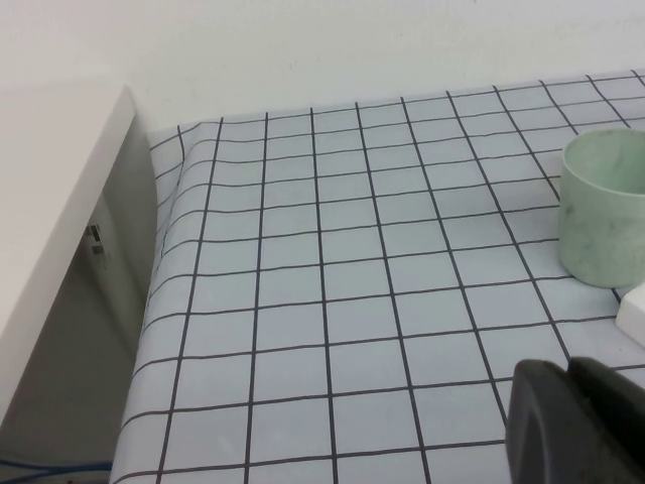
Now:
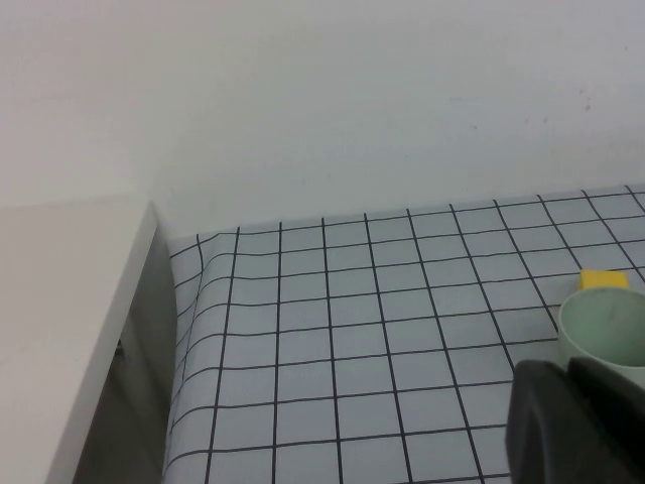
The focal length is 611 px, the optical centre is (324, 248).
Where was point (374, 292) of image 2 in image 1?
[364, 171]
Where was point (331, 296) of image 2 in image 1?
[318, 177]
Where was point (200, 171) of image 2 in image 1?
[178, 52]
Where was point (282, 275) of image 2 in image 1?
[268, 159]
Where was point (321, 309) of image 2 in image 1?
[309, 187]
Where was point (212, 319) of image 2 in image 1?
[191, 202]
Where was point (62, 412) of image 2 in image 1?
[27, 268]
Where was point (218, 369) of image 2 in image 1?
[198, 242]
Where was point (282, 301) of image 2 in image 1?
[267, 182]
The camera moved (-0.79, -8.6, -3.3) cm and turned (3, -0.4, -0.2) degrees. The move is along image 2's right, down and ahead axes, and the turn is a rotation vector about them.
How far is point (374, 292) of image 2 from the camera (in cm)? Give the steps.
Same point in image 1: (364, 171)
Lens distortion: small
With the camera's turn undone = (364, 171) rotated by (-3, 0.4, 0.2) degrees = (368, 203)
Shift in y = 203 - 292 = -89 px
Pixels from centre = 203 - 248 = -45 px
Depth = (focal length × move down - pixels from centre × move ahead) / shift = (611 × (-8.6) - (-45) × (-3.3)) / (-89) = (-5254.6 - 148.5) / (-89) = -5403.1 / (-89) = 60.7 cm
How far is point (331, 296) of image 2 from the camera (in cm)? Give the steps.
Same point in image 1: (318, 177)
Lens distortion: small
With the camera's turn undone = (318, 177) rotated by (-3, 0.4, 0.2) degrees = (322, 209)
Shift in y = 209 - 296 = -87 px
Pixels from centre = 209 - 248 = -39 px
Depth = (focal length × move down - pixels from centre × move ahead) / shift = (611 × (-8.6) - (-39) × (-3.3)) / (-87) = (-5254.6 - 128.7) / (-87) = -5383.3 / (-87) = 61.9 cm
